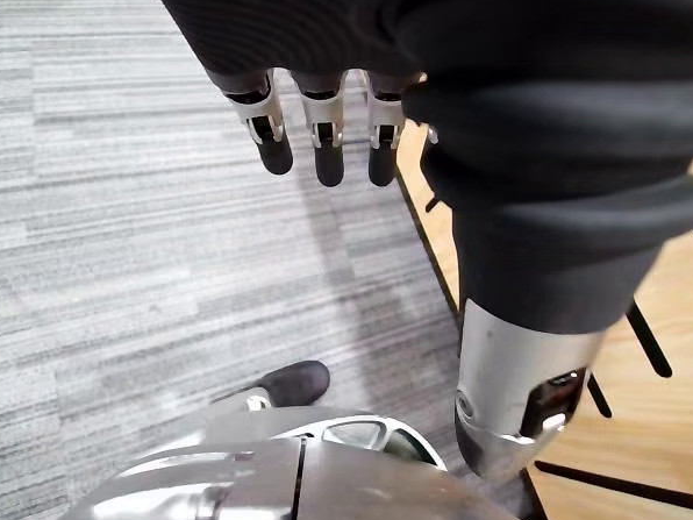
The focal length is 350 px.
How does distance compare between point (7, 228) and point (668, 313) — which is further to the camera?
point (7, 228)

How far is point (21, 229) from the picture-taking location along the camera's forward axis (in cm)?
59.2

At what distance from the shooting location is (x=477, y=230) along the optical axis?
8.2 cm

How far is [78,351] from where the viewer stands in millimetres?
545

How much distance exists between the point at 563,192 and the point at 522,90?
2.2 cm

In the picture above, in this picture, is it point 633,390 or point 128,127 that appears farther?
point 128,127

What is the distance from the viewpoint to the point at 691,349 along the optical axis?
0.276 meters

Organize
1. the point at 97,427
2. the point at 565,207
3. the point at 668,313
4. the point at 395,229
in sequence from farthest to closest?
the point at 395,229 → the point at 97,427 → the point at 668,313 → the point at 565,207

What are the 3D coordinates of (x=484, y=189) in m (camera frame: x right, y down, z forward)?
(0.029, -0.015, 0.073)

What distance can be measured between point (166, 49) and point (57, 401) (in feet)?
2.312

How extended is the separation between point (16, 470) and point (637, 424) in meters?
0.759

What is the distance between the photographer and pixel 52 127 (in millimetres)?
668

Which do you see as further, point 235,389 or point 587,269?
point 235,389

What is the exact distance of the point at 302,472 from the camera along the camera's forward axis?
0.156m

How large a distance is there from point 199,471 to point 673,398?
1.255ft

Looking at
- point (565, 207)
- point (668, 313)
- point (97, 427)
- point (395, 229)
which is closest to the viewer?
point (565, 207)

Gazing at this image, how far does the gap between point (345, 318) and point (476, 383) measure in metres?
0.526

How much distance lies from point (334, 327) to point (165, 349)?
0.269 m

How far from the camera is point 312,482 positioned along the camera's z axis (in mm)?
148

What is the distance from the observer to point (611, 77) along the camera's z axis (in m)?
0.051

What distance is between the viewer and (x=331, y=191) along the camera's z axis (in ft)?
2.402

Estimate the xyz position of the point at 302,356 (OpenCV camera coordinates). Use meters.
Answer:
(-0.073, 0.164, 0.598)

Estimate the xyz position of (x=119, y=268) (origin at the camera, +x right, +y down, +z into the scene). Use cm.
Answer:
(-37.1, 1.4, 59.8)
